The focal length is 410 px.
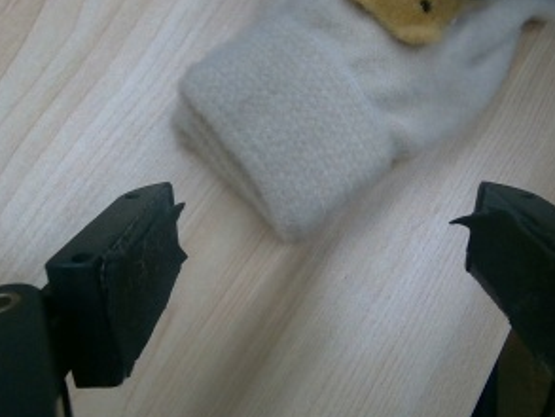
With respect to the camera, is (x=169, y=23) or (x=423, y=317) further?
(x=169, y=23)

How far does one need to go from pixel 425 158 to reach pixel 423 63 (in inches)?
2.00

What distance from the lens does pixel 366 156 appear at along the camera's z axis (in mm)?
148

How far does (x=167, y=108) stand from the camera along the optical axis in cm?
18.2

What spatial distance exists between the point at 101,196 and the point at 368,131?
0.358 feet

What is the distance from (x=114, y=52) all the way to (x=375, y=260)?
14.7 cm

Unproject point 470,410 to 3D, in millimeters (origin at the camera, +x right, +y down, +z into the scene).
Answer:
(79, 83, 162)

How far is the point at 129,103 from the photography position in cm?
18.1

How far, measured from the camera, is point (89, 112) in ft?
0.587

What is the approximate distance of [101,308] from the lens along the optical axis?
0.073 meters

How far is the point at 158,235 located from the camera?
3.78 inches

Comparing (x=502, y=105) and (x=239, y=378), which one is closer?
(x=239, y=378)

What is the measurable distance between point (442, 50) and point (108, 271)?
13.9cm

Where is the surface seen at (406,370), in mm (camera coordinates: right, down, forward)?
(53, 66, 164)

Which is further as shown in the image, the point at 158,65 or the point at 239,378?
the point at 158,65

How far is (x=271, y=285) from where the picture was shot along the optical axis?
0.168 metres

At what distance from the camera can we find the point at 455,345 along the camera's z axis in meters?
0.168

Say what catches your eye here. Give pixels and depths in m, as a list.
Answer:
- sock (292, 141): 0.143 m
